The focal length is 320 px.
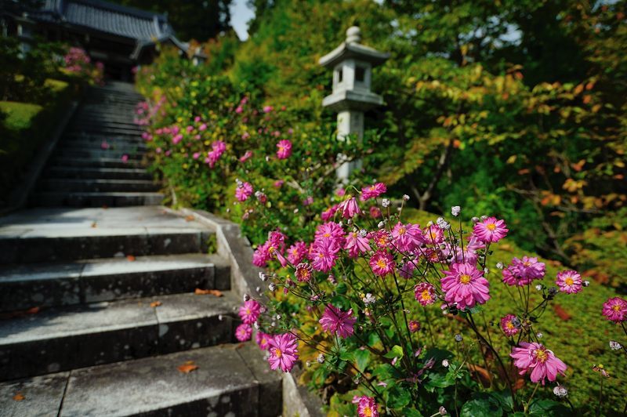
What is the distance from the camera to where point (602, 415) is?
1.40 meters

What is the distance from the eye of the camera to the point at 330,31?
6250 mm

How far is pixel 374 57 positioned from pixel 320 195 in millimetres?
2139

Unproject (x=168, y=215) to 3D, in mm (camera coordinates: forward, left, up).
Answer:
(4184, 1888, -87)

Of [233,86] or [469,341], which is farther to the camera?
[233,86]

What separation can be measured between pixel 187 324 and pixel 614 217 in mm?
4930

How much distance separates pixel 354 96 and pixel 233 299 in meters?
2.84

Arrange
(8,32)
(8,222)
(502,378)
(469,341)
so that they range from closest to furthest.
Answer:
(502,378)
(469,341)
(8,222)
(8,32)

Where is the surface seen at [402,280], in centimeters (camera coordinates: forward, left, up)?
(243, -67, -54)

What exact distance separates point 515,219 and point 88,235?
5.59m

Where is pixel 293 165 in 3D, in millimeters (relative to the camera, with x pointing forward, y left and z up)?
(2873, 179, 383)

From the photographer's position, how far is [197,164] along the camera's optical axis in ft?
14.8

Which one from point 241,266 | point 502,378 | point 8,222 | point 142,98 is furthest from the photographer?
point 142,98

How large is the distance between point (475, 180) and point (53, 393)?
5986mm

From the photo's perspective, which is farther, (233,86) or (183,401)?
(233,86)

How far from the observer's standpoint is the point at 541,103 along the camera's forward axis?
14.7ft

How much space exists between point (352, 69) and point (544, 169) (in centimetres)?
363

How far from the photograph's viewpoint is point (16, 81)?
18.8 ft

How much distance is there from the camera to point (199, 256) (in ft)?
9.62

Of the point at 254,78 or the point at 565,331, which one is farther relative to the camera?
the point at 254,78

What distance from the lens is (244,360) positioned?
207 cm

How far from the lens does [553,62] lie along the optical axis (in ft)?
18.5

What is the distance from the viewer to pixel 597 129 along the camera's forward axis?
4.41 m
